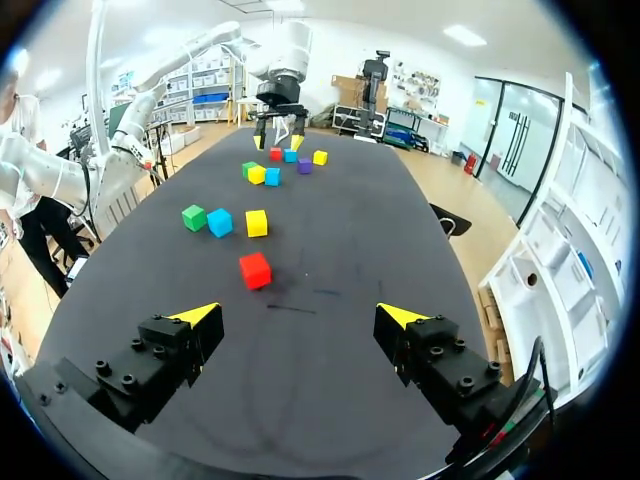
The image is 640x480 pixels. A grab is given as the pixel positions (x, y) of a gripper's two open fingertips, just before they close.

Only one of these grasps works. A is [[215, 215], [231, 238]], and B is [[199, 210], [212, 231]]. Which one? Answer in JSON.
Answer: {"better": "A", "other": "finger_hits_object"}

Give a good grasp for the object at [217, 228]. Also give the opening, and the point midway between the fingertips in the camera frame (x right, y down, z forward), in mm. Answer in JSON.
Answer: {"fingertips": [[205, 238], [235, 217]], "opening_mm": 67, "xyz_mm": [-139, -8, 326]}

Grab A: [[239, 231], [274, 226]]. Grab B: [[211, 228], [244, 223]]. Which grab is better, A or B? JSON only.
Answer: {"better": "A", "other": "finger_hits_object"}

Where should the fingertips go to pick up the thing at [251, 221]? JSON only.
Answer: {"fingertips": [[241, 229], [272, 226]]}

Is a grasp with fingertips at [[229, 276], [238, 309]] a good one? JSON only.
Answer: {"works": false, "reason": "misses"}

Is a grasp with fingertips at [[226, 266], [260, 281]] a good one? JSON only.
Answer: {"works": false, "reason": "finger_hits_object"}

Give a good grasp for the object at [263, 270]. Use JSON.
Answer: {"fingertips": [[236, 281], [274, 269]]}

